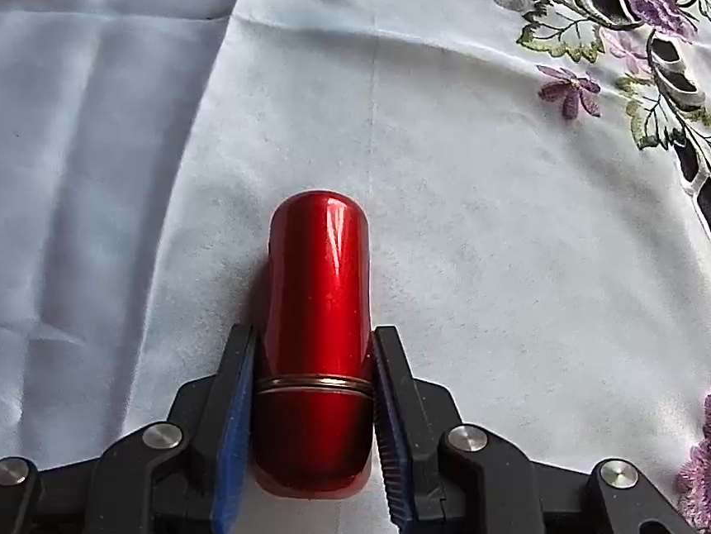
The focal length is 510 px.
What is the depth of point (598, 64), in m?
0.187
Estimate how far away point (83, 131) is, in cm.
14.5
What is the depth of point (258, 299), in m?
0.130
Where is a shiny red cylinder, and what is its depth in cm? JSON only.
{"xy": [312, 417], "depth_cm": 9.6}
